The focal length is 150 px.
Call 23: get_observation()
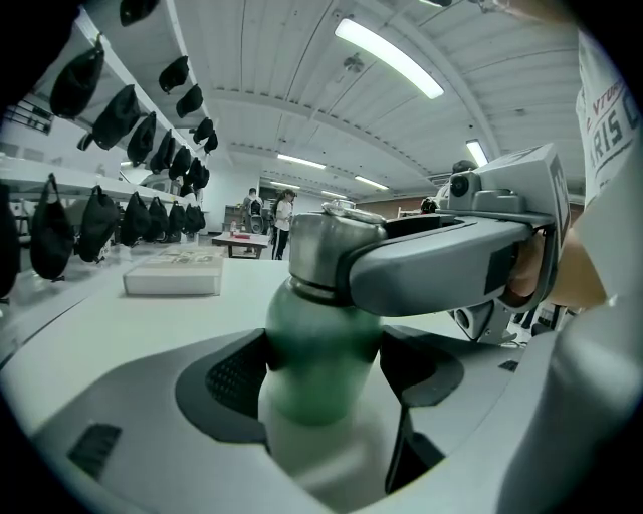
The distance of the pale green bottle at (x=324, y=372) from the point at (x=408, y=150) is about 394 centimetres.
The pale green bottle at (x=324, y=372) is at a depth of 8 centimetres.
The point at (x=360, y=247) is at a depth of 7 centimetres.
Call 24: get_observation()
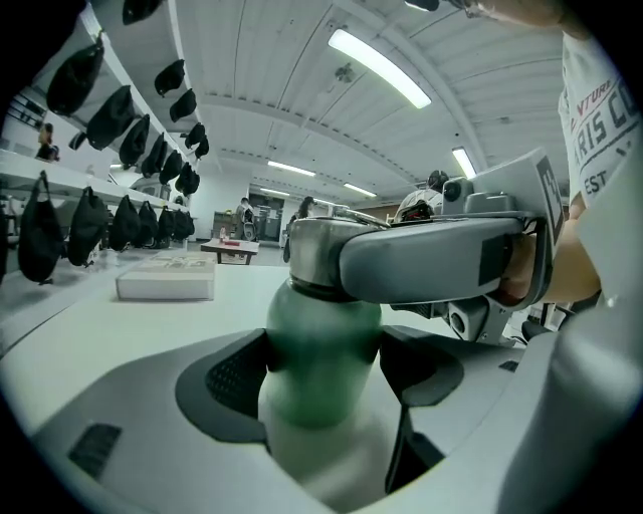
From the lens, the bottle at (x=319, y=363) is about 8 centimetres away.
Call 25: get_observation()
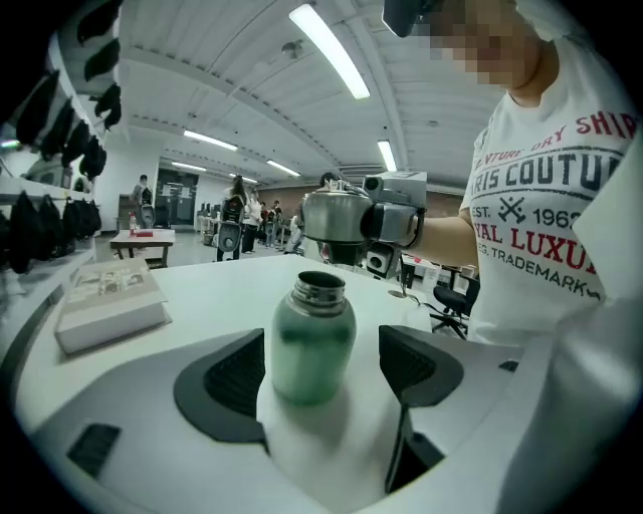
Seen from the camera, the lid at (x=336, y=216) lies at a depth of 9 centimetres.
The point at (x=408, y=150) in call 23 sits 265 centimetres from the camera.
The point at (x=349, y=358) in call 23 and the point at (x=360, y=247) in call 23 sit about 7 centimetres from each other.
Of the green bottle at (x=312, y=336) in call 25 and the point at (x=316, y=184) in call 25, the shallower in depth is the green bottle at (x=312, y=336) in call 25.
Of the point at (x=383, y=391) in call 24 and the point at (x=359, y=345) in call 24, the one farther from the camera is the point at (x=383, y=391) in call 24.
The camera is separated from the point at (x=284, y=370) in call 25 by 11 centimetres.
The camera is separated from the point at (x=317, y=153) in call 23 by 361 centimetres.
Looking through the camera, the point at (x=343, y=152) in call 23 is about 336 centimetres away.
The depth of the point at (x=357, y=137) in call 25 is 267 centimetres.
